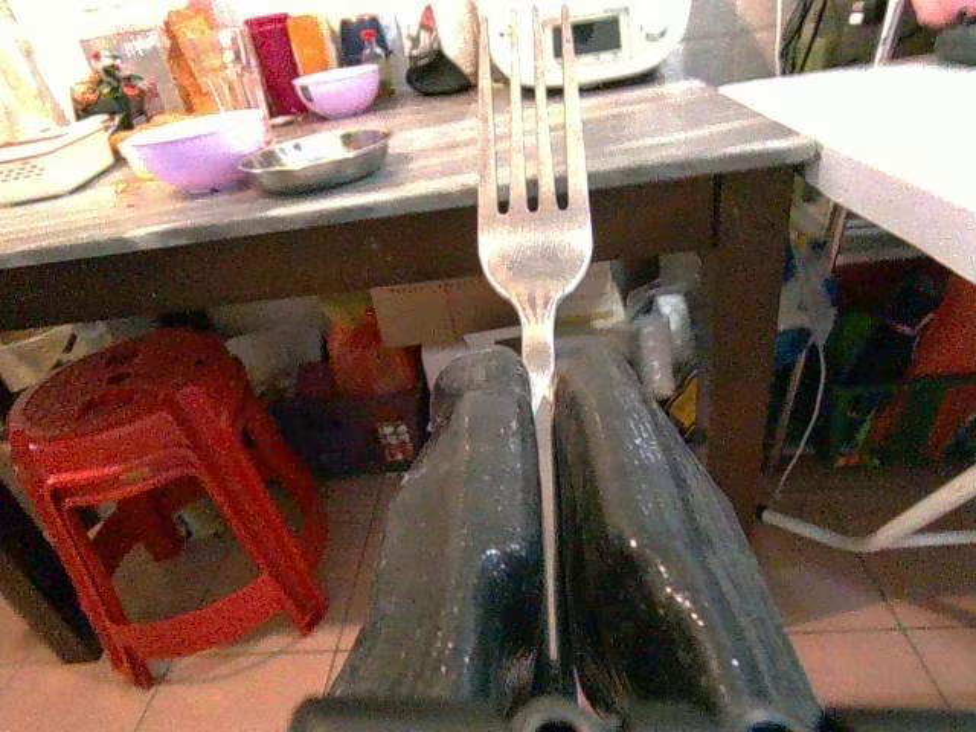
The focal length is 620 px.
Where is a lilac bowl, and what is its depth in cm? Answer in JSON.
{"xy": [337, 92], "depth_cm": 93.8}
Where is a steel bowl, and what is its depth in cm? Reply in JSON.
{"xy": [324, 163], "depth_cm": 55.7}
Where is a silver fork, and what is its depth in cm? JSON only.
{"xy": [534, 252], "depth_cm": 12.1}
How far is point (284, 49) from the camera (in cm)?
102.5
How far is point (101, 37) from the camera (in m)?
1.055
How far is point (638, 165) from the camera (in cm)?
50.8
